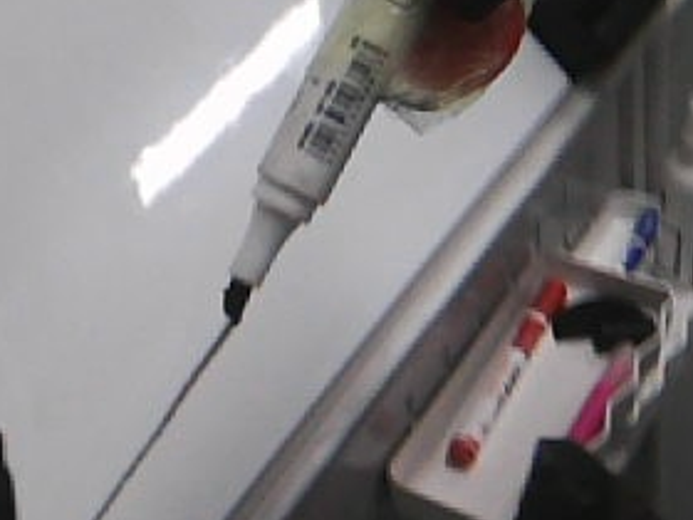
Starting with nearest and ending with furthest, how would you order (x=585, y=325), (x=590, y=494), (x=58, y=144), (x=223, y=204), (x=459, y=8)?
(x=590, y=494), (x=459, y=8), (x=58, y=144), (x=223, y=204), (x=585, y=325)

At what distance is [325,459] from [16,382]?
12.1 cm

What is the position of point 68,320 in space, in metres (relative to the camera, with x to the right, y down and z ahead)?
(-0.096, 0.021, 0.416)

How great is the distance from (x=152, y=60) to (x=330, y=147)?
265 mm

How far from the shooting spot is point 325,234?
0.495 meters

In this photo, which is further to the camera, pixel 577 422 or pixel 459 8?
pixel 577 422

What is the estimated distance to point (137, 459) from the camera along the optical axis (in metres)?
0.419

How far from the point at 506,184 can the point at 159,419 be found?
0.216 meters

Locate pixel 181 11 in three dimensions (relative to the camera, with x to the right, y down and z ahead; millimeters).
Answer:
(-66, -99, 478)

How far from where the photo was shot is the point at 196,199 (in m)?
0.460

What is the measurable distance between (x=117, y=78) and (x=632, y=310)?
0.374 metres

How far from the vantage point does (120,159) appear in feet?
1.456

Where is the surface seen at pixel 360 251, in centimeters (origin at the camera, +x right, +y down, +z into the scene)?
(0.6, -0.4, 50.3)

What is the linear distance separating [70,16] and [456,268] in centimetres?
19.6

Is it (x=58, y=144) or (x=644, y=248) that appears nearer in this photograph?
(x=58, y=144)

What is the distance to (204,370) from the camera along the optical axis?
444 millimetres

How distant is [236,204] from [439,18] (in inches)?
10.00

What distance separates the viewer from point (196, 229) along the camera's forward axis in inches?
18.00

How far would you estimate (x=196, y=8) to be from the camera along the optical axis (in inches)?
19.01

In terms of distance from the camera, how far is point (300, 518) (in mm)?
453

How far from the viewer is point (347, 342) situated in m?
0.487

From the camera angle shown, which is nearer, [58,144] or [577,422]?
[58,144]

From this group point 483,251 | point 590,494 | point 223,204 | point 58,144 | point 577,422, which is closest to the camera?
point 590,494
